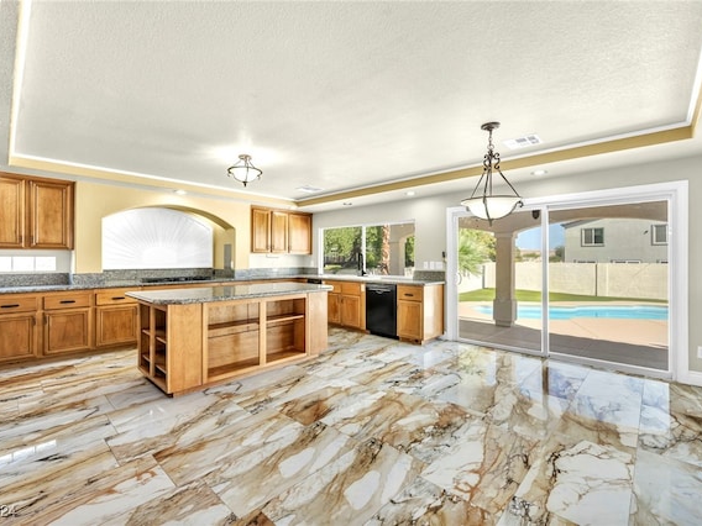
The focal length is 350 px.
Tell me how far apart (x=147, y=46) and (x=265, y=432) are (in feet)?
8.32

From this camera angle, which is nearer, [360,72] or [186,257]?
[360,72]

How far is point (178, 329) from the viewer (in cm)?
312

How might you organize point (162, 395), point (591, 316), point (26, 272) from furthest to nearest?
point (591, 316)
point (26, 272)
point (162, 395)

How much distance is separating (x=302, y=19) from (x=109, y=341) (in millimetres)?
4636

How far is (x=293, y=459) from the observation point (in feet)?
7.08

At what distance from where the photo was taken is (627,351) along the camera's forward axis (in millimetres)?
4419

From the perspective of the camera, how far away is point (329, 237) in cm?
749

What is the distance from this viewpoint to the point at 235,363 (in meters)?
3.71

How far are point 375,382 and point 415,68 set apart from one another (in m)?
2.75

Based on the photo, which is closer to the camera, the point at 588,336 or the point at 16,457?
the point at 16,457

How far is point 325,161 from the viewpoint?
13.9 feet

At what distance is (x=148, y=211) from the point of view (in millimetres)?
5707

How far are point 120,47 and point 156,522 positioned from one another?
2.48 meters

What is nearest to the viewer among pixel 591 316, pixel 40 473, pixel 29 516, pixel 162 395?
pixel 29 516

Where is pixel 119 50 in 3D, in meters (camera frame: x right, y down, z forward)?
(-1.32, -1.21, 1.97)

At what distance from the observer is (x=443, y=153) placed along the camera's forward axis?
397 cm

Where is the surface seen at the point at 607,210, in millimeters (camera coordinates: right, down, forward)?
(3005, -616, 4214)

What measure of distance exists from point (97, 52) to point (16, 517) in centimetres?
246

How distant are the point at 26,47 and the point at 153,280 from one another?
13.4ft

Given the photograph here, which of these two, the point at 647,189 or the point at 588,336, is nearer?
the point at 647,189

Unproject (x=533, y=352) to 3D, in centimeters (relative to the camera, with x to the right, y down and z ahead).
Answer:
(232, 114, 456)

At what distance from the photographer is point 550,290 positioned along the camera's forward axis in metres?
4.54
